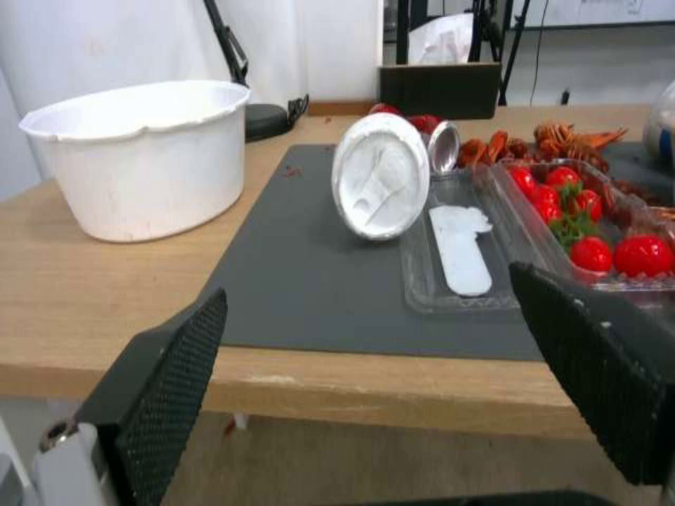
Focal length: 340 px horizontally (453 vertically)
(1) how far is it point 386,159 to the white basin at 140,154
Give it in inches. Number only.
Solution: 8.8
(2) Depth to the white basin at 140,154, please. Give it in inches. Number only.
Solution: 12.3
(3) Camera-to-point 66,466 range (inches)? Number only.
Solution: 2.4
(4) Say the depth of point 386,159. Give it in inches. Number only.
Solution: 11.6
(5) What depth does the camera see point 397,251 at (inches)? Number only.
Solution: 12.4
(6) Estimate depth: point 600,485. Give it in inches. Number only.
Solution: 36.4
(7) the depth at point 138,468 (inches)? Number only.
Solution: 2.7
